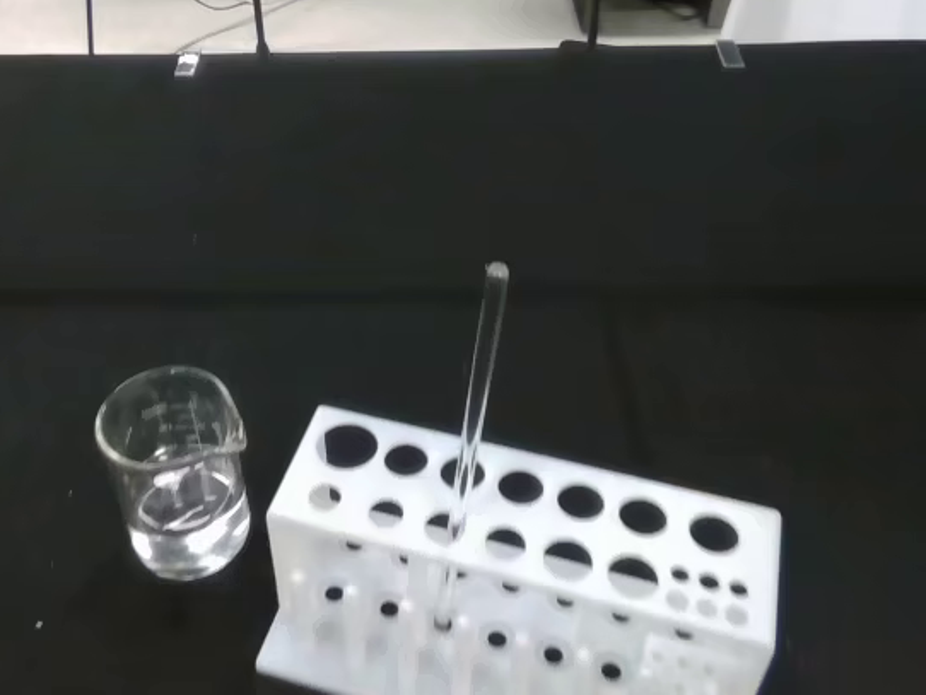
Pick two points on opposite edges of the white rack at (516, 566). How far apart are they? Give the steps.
Actual span ≈ 22.6 cm
Edge pixels: (268, 535), (772, 648)
Span in the image = √((772 - 268)² + (648 - 535)²) = 517 px
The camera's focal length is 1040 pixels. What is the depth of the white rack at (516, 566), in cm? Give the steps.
Depth = focal length × actual span / span in the image = 1040 × 22.6 / 517 = 45.5 cm
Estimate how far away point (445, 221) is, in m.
0.79
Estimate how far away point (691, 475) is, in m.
0.61
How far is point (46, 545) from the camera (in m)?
0.58
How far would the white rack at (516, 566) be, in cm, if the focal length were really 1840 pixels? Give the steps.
Depth = focal length × actual span / span in the image = 1840 × 22.6 / 517 = 80.4 cm
